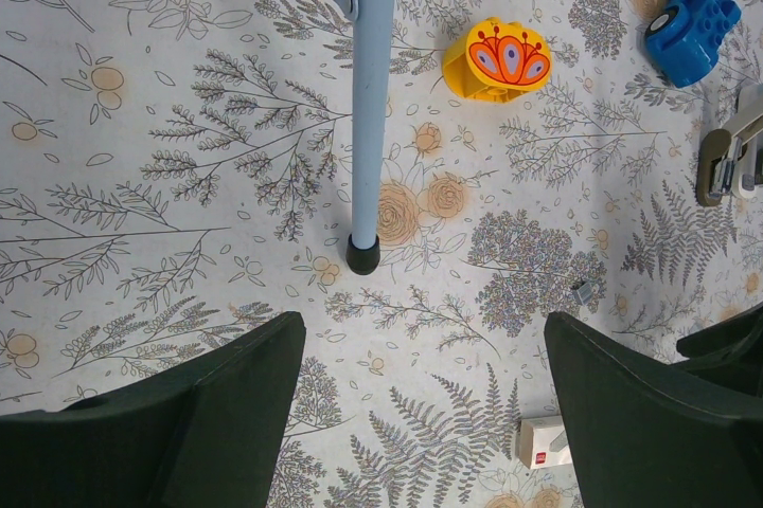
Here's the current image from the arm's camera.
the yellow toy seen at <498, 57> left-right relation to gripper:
right
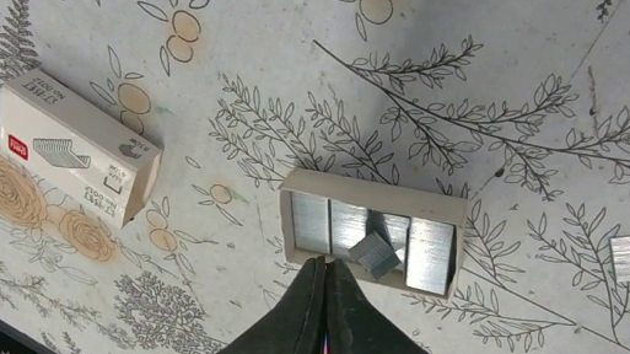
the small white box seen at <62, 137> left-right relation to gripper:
left
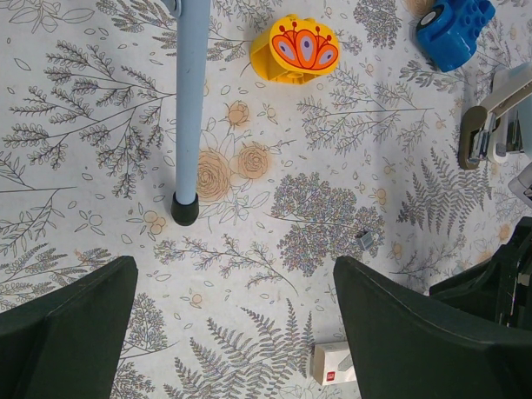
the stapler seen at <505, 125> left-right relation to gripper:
right
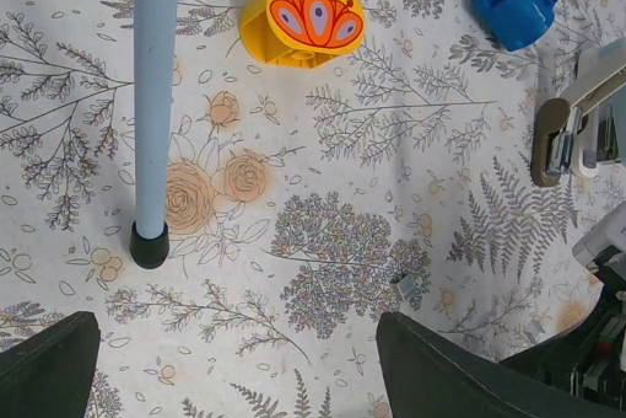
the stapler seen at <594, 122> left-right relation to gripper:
right
